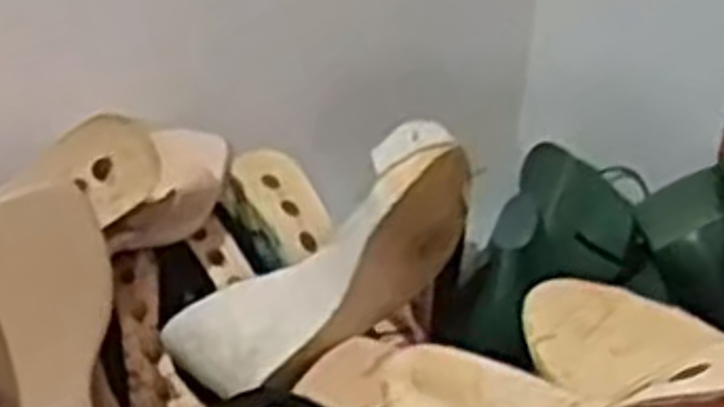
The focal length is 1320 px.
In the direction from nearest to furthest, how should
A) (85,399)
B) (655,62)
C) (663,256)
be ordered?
(85,399), (663,256), (655,62)

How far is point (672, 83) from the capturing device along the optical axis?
44.75 inches

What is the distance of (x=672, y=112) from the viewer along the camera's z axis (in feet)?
3.768

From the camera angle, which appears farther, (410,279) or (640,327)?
(410,279)

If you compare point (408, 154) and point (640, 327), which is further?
point (408, 154)

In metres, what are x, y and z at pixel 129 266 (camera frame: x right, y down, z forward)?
(-0.162, 0.044, 0.923)

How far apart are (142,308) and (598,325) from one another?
370 mm

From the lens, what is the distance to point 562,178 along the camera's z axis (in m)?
1.095

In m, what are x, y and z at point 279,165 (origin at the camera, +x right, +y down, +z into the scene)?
(-0.066, -0.030, 1.057)

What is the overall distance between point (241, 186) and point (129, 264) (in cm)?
14.3

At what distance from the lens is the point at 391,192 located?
2.653 feet

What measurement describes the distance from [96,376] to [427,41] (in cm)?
59.9

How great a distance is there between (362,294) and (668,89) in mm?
440

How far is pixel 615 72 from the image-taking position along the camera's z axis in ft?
3.868

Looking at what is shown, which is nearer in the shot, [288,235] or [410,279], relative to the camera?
[410,279]

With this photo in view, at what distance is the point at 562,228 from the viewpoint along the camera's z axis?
1.036 meters

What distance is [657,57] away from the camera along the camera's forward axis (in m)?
1.141

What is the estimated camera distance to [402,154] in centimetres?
82.3

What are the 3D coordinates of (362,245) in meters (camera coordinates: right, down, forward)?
(0.000, 0.026, 0.823)

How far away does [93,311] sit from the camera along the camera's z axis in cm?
80.1

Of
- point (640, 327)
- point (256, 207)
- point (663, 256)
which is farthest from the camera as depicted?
point (256, 207)

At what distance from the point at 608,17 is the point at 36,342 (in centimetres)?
60.5

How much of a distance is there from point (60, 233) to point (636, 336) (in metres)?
0.360
